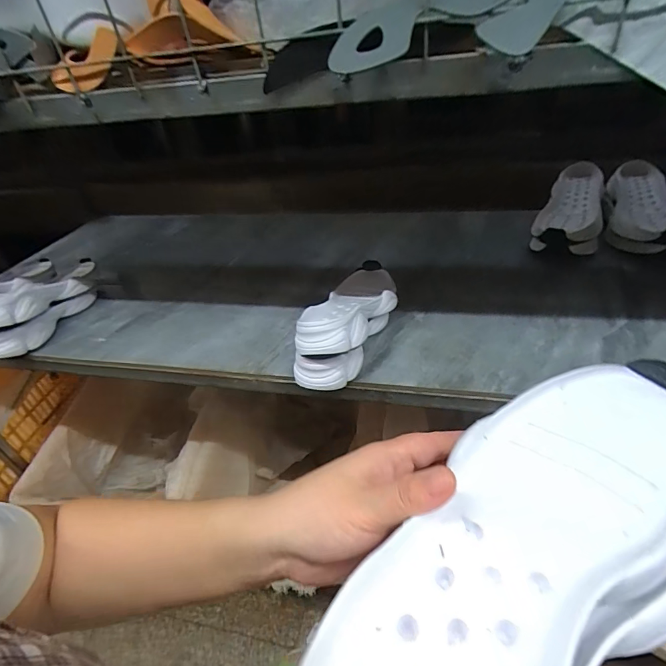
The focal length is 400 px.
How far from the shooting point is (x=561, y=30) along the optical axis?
294 mm

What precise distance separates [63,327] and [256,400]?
55.8 centimetres

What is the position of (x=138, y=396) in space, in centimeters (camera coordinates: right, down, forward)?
(-68.4, 22.3, 140.7)

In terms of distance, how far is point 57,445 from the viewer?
1131 mm

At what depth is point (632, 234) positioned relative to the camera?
0.75 m

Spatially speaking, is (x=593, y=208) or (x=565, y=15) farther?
(x=593, y=208)

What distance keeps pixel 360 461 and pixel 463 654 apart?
3.87 inches

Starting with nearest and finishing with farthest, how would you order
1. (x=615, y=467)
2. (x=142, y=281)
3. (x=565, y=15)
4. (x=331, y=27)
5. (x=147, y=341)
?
(x=615, y=467), (x=565, y=15), (x=331, y=27), (x=147, y=341), (x=142, y=281)

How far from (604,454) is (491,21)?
310mm

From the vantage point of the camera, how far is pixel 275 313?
74.0cm

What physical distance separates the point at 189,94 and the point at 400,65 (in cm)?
21.0

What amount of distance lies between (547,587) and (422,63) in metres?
0.36

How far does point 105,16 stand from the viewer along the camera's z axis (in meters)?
0.38

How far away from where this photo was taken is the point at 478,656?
167 mm

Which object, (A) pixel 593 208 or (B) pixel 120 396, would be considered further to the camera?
(B) pixel 120 396

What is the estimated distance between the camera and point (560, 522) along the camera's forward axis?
214 millimetres

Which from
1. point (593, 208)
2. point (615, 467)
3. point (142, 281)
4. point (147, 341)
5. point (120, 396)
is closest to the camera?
point (615, 467)

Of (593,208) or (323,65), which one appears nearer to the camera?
(323,65)

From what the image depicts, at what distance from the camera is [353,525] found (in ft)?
0.69

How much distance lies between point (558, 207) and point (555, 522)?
2.591 ft

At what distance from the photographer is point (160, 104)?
39.7 cm

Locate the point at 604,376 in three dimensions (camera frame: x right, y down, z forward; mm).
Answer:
(178, 29, 262)

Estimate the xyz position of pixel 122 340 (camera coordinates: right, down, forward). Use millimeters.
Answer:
(-389, 13, 739)
